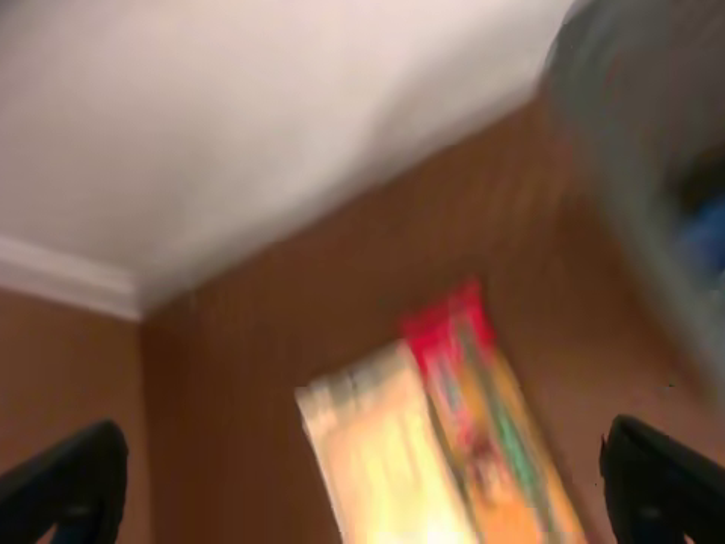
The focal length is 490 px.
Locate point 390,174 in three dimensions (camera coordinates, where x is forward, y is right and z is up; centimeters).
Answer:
(63.7, 3.7, 12.6)

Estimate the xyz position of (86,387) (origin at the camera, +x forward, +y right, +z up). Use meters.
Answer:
(0.677, -0.375, -0.158)

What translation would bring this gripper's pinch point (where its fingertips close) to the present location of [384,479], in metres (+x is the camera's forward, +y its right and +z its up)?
(0.416, 0.021, -0.183)

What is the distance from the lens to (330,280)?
24.95 inches

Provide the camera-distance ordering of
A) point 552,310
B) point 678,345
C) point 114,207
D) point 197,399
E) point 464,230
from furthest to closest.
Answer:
point 197,399 → point 114,207 → point 464,230 → point 552,310 → point 678,345

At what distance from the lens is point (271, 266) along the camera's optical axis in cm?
68.7

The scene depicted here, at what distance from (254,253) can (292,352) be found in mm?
164

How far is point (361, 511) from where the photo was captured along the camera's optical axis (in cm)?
51.8

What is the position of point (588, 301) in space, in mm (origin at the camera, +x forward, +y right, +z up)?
(481, 226, -29)

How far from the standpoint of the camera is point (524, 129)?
0.56 meters

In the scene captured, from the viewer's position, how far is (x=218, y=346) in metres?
0.69

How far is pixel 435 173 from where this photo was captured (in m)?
0.60

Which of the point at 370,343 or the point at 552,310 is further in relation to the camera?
the point at 370,343

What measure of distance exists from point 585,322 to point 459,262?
5.87 inches

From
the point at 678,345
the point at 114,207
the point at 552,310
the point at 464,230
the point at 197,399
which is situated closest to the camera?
the point at 678,345

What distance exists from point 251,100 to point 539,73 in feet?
1.10

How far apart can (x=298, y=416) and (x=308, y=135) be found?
337mm

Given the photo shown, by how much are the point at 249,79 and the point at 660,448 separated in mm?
488

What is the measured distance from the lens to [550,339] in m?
0.49

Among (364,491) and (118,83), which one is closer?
(118,83)

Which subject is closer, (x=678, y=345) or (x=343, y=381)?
(x=678, y=345)

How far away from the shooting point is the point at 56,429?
0.62 m

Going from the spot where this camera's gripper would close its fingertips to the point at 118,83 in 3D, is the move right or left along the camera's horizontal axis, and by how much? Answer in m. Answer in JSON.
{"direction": "left", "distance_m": 0.228}

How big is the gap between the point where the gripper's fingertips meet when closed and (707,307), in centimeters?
19.3

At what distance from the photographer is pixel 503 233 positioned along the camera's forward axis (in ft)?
1.78

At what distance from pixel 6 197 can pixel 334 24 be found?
1.350 feet

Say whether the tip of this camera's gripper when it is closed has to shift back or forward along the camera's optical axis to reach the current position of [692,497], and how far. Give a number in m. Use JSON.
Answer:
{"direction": "back", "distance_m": 0.023}
